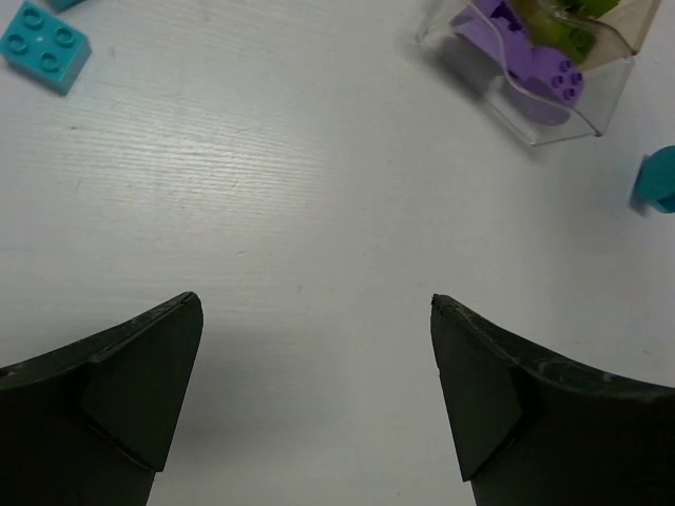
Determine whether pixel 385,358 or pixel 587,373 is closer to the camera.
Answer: pixel 587,373
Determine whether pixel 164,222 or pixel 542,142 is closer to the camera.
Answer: pixel 164,222
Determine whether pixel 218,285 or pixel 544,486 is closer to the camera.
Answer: pixel 544,486
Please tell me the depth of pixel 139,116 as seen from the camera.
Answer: 25.5 cm
